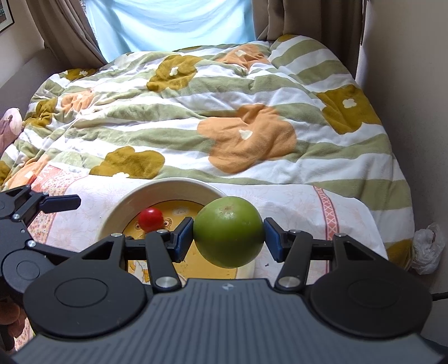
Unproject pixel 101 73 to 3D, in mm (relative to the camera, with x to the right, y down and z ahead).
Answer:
(-781, -615, 1029)

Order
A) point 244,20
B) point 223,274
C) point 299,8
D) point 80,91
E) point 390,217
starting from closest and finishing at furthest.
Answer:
point 223,274, point 390,217, point 299,8, point 80,91, point 244,20

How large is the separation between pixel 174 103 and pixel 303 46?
0.59 meters

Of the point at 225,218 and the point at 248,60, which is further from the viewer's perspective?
the point at 248,60

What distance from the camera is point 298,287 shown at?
5.4 centimetres

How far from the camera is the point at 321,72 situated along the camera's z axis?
69.3 cm

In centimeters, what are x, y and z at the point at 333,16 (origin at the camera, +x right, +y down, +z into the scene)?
(55.2, -80.7, 74.8)

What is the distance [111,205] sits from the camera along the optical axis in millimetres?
289

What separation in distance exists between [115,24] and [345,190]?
5.368ft

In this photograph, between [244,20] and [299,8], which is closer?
[299,8]

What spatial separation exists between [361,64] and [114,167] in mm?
1284

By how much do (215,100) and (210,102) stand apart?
0.01 metres

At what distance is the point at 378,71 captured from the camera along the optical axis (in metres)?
0.72

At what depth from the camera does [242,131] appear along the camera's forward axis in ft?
1.91

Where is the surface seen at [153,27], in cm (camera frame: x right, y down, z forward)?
(-48.6, -96.5, 108.6)

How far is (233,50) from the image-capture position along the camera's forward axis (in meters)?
0.89

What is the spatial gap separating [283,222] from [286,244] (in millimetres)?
155

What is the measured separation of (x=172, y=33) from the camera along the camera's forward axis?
1.12 m

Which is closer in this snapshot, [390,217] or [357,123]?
[390,217]

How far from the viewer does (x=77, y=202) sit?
19.3cm

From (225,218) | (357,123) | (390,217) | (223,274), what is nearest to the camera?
(225,218)

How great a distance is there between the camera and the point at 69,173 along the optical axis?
0.39 metres

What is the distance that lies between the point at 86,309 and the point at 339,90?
80.3cm
